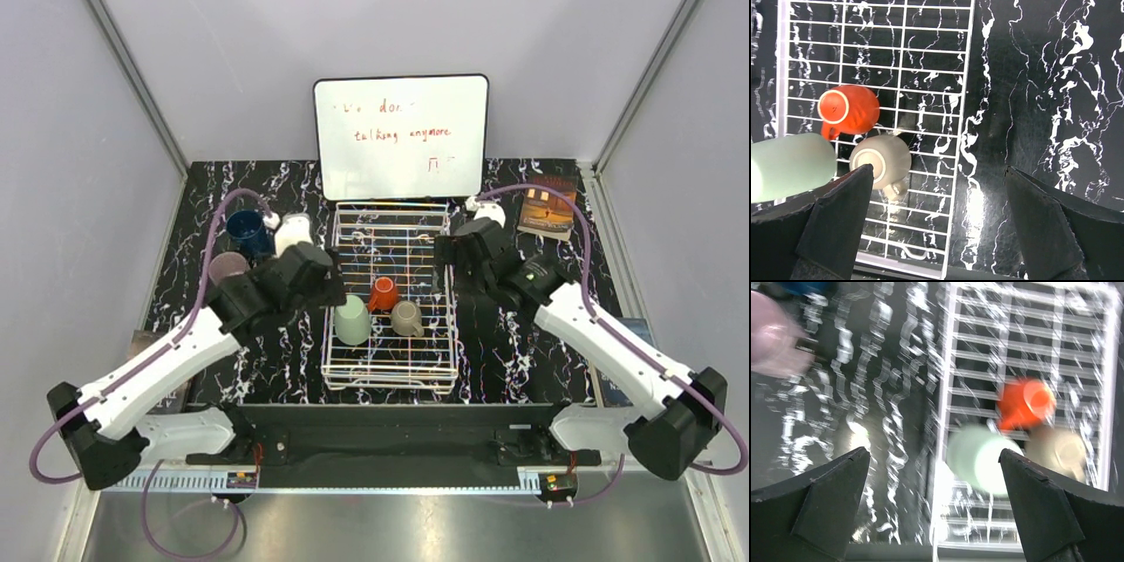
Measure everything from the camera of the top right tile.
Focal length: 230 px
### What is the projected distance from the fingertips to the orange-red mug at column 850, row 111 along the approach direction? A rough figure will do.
The orange-red mug at column 850, row 111: 11 cm.

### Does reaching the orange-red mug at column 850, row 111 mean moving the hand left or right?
Hmm, left.

